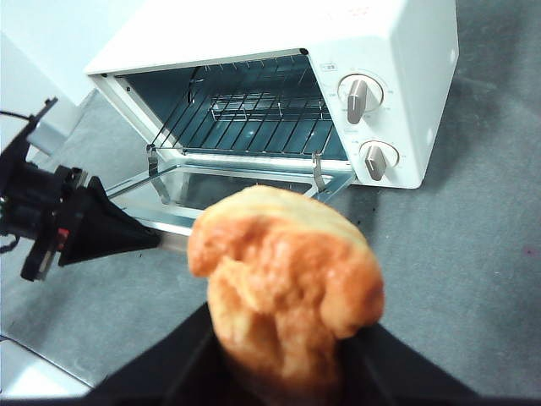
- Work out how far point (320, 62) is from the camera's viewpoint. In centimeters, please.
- 29.5 centimeters.
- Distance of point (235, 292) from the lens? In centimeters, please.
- 8.3 centimeters.
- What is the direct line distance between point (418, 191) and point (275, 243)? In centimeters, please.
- 36.0 centimeters.
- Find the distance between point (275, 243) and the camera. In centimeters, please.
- 8.1 centimeters.
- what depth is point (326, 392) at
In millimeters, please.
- 82 millimeters.
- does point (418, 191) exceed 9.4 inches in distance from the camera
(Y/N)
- Y.
